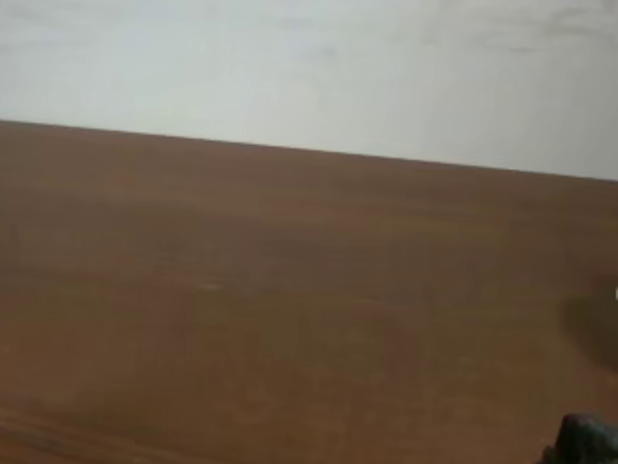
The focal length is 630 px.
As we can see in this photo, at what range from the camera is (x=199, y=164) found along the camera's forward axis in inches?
23.79

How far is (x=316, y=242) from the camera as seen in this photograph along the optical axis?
49.1cm

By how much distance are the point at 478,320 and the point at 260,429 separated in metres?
0.167

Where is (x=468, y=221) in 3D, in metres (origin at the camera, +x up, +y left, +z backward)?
(0.009, -0.130, -0.533)

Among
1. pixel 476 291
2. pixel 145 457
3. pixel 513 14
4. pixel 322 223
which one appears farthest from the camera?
pixel 513 14

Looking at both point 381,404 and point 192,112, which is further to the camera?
point 192,112

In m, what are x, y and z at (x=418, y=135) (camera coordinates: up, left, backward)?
(0.095, -0.105, -0.626)

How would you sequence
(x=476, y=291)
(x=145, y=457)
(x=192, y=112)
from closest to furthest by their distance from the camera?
(x=145, y=457) → (x=476, y=291) → (x=192, y=112)

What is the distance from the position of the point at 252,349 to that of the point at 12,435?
0.138m

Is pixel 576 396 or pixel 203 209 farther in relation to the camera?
pixel 203 209

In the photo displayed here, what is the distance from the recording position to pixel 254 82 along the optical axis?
62.2 centimetres

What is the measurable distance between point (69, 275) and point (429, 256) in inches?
10.31

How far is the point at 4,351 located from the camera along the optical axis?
0.362m

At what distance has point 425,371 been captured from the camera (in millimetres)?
374

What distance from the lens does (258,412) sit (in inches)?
13.21

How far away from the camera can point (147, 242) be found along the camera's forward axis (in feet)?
1.566

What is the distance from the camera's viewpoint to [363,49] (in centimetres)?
59.1

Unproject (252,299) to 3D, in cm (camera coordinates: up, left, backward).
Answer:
(-4.5, 3.9, -42.3)

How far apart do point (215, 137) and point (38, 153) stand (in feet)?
0.591

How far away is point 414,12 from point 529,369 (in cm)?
33.6

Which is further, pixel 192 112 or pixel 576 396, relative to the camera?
pixel 192 112

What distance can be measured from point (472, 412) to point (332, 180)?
0.942ft

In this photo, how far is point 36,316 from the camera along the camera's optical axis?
1.286 feet
